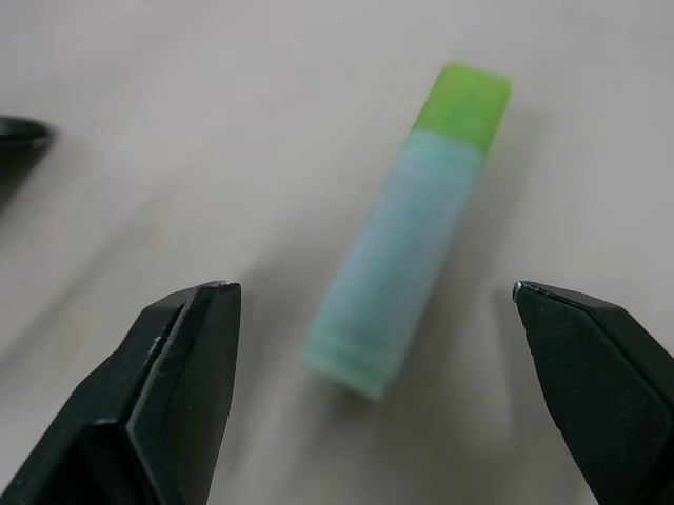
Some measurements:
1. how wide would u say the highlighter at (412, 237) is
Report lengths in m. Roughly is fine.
0.02 m
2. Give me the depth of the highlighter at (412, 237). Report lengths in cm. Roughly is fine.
11 cm
